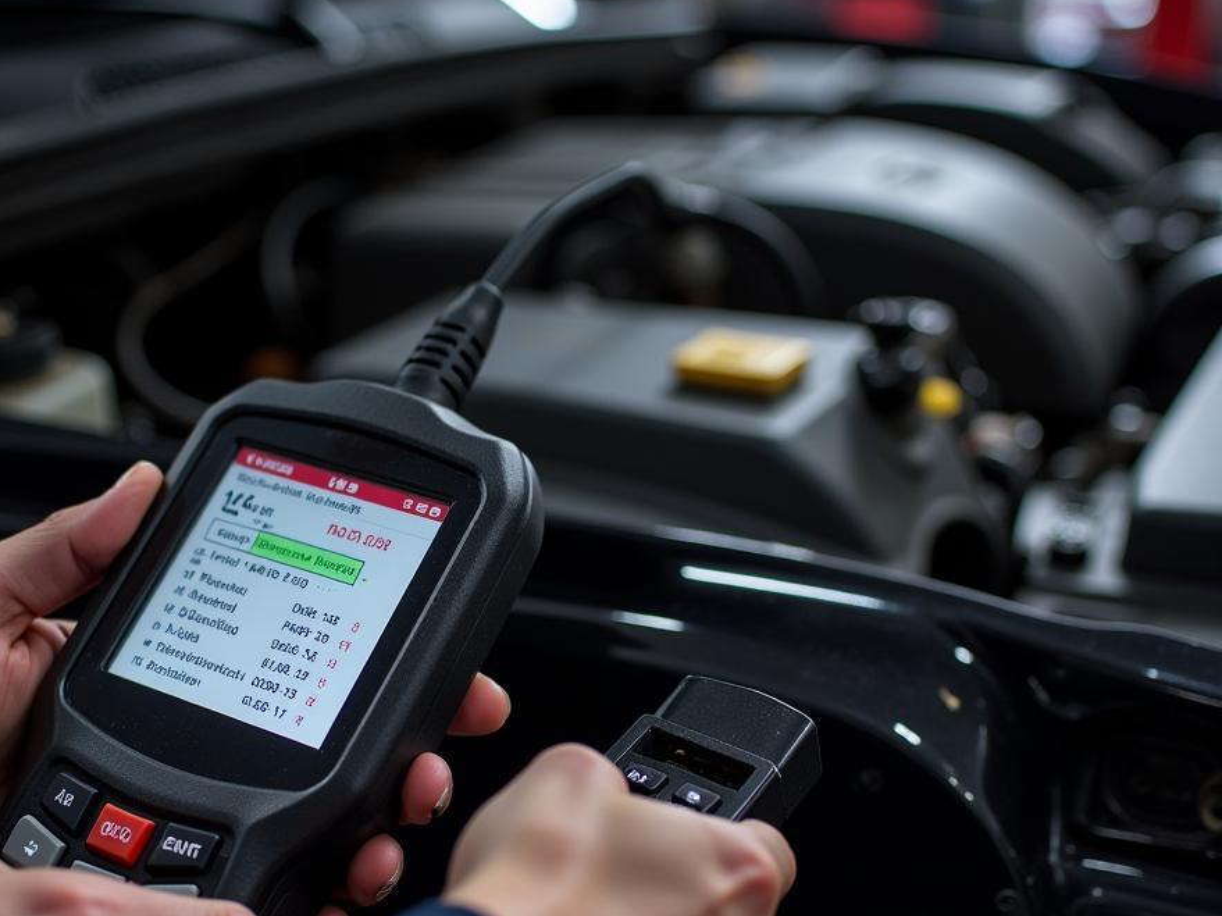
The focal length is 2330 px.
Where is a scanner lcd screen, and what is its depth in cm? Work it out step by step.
Position in the image: (278, 594)
Edges: (164, 692), (403, 491)
Size in the image = √((403 − 164)² + (692 − 491)²) = 312 px
Real size ≈ 7.4 cm
Depth = focal length × real size ÷ size in the image = 2330 × 7.4 ÷ 312 = 55.3 cm
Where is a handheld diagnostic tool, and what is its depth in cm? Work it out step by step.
Position in the image: (288, 628)
Edges: (106, 873), (630, 167)
Size in the image = √((630 − 106)² + (873 − 167)²) = 879 px
Real size ≈ 20.5 cm
Depth = focal length × real size ÷ size in the image = 2330 × 20.5 ÷ 879 = 54.3 cm
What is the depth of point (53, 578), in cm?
57.9
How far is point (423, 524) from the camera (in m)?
0.540
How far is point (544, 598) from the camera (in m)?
0.595
